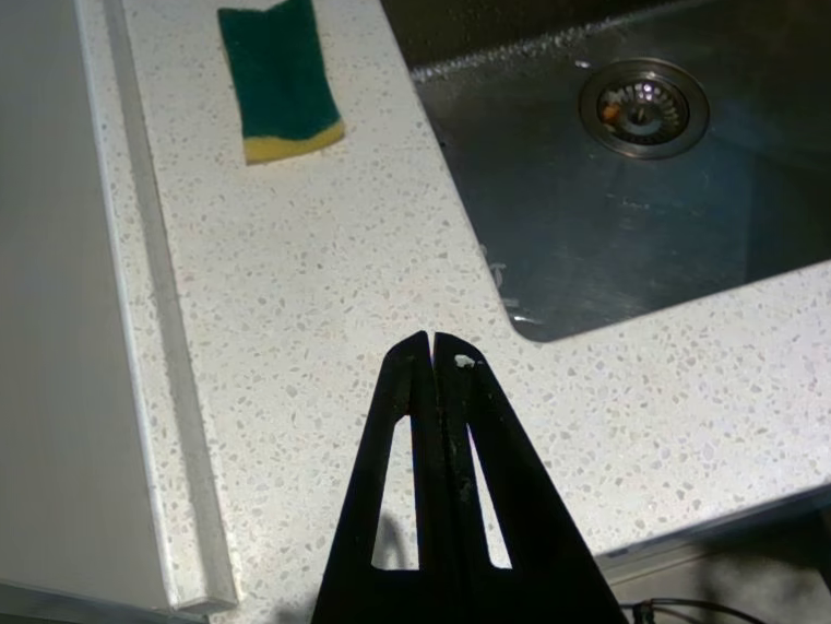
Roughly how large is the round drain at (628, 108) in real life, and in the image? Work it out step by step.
Physical span ≈ 12.0 cm
Edges: (579, 108), (708, 108)
Apparent span = 708 − 579 = 129 px
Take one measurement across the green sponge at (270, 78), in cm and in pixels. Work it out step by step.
Physical span ≈ 4.9 cm
Edges: (236, 87), (323, 66)
Apparent span = √((323 − 236)² + (87 − 66)²) = 89 px
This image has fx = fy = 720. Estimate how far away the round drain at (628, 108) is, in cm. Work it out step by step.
Distance from the camera = focal length × physical span ÷ apparent span = 720 × 12.0 ÷ 129 = 67.0 cm
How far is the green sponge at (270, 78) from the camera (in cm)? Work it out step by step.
Distance from the camera = focal length × physical span ÷ apparent span = 720 × 4.9 ÷ 89 = 39.6 cm
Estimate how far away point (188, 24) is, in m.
0.427
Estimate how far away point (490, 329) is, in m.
0.343
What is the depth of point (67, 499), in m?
0.216
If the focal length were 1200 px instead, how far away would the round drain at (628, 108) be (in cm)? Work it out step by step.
Distance from the camera = focal length × physical span ÷ apparent span = 1200 × 12.0 ÷ 129 = 111.6 cm
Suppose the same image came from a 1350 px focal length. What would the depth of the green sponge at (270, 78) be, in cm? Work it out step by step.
Distance from the camera = focal length × physical span ÷ apparent span = 1350 × 4.9 ÷ 89 = 74.3 cm
